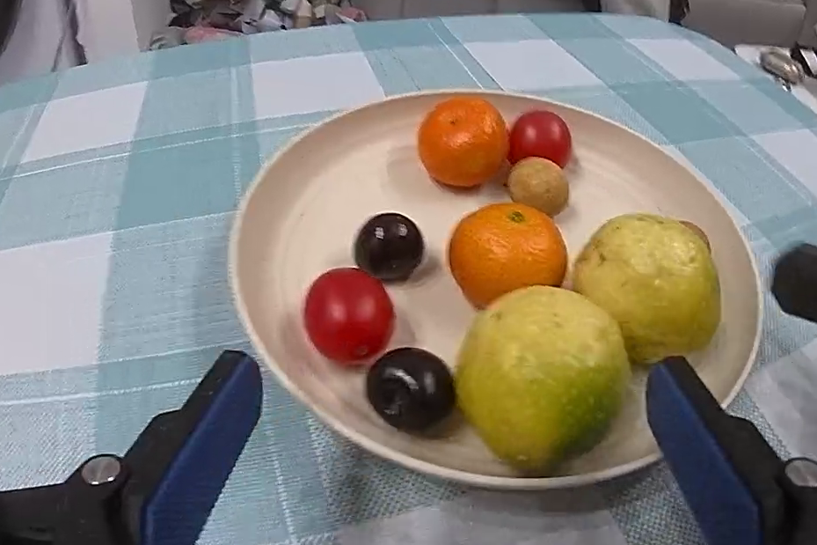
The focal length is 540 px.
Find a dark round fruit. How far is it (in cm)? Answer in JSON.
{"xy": [406, 386], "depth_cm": 13.8}
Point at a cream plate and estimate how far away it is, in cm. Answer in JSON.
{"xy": [353, 168], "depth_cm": 23.8}
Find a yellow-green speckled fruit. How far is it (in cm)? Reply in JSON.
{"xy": [543, 363], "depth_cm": 12.4}
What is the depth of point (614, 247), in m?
0.158
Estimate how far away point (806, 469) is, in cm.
6.2
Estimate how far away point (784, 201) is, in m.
0.272
